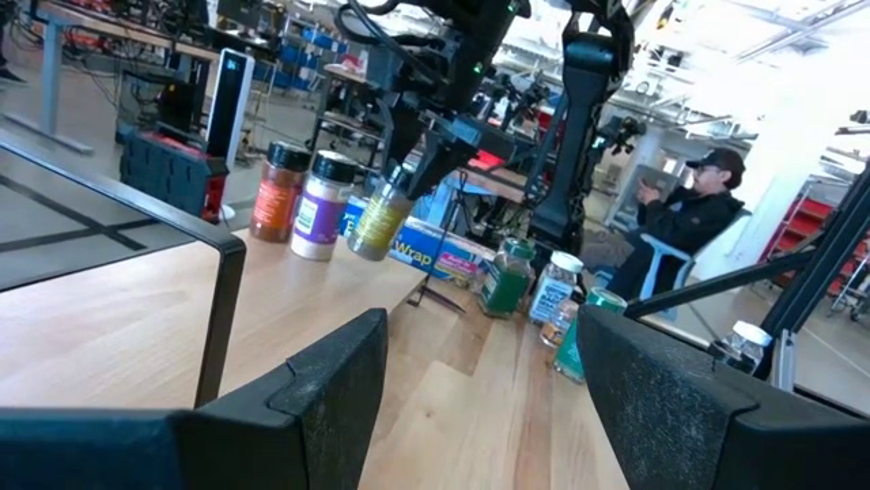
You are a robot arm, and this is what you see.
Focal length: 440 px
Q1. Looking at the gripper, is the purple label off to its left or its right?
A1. Left.

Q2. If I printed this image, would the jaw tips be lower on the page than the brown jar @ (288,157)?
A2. Yes.

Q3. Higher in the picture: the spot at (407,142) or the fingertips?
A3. The spot at (407,142).

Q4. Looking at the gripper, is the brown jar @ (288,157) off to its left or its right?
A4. Left.

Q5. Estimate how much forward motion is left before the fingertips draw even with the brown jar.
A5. About 357mm.

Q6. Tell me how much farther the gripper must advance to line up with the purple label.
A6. About 343mm.

